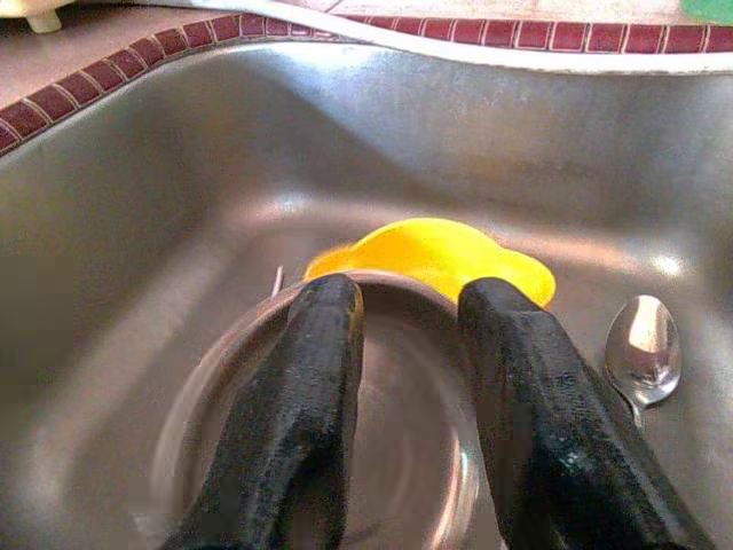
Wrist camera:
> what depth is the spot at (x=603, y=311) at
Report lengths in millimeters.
310 millimeters
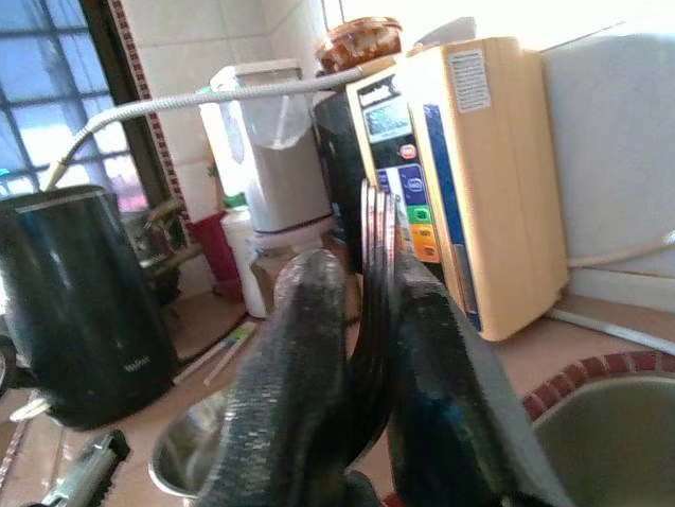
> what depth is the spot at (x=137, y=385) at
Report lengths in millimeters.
496 millimeters
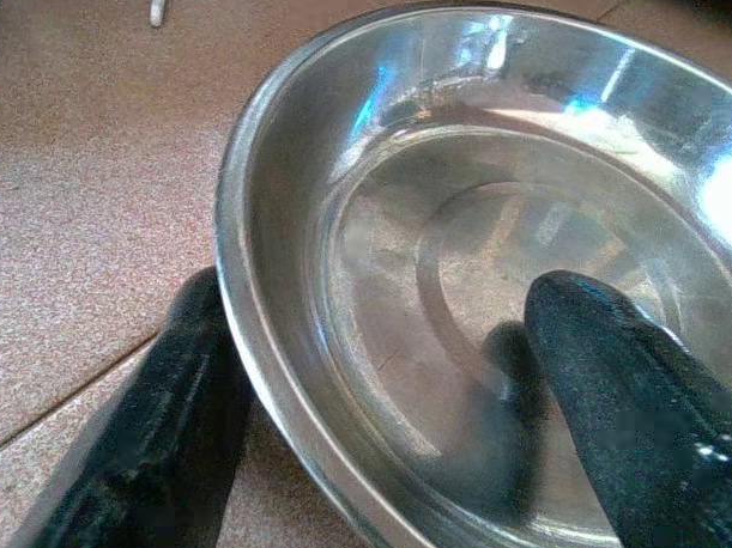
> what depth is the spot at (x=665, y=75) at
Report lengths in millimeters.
148 millimeters
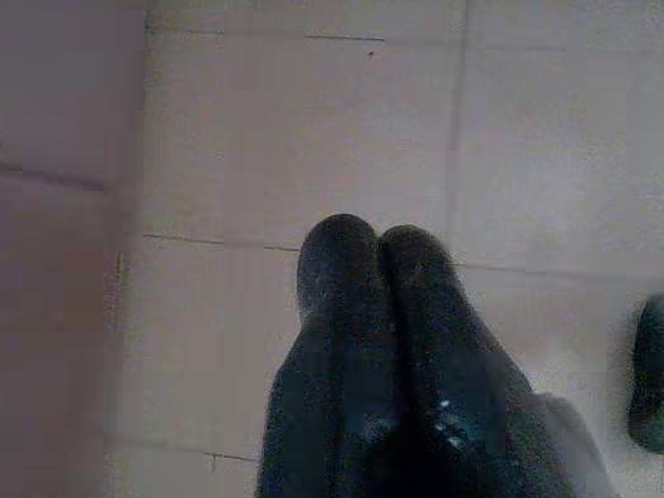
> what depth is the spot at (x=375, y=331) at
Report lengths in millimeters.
66 millimeters
